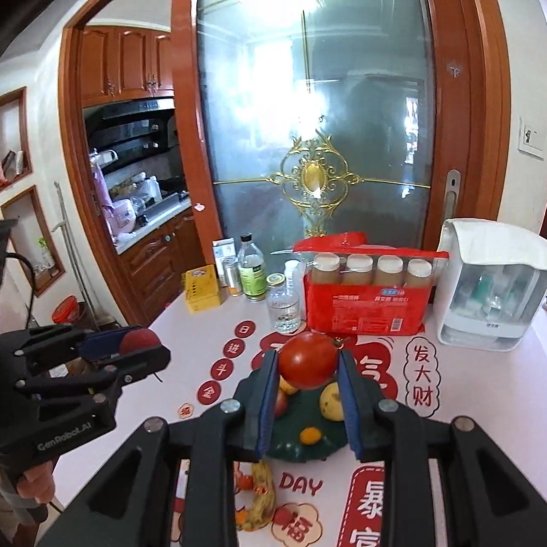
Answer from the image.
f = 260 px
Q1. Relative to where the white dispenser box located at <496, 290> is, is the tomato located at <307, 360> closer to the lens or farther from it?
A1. closer

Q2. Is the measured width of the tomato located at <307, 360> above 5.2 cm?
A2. No

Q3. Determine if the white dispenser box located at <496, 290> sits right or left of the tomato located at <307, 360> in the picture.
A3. right

